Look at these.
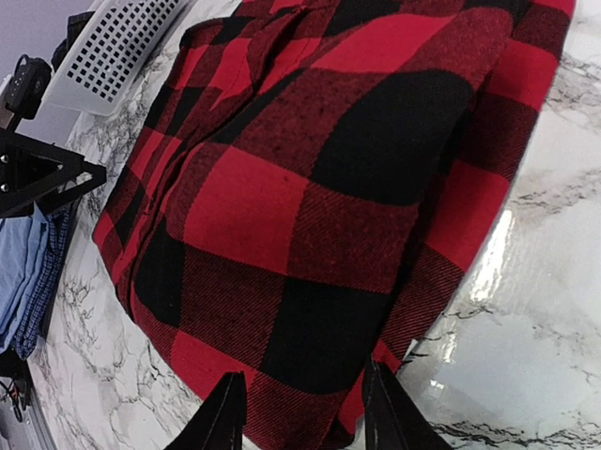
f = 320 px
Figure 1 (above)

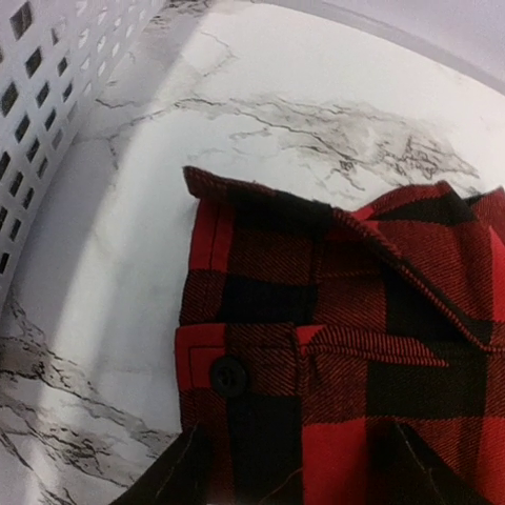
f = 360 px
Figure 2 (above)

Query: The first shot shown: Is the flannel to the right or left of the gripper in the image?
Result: left
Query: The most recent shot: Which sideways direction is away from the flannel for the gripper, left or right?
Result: left
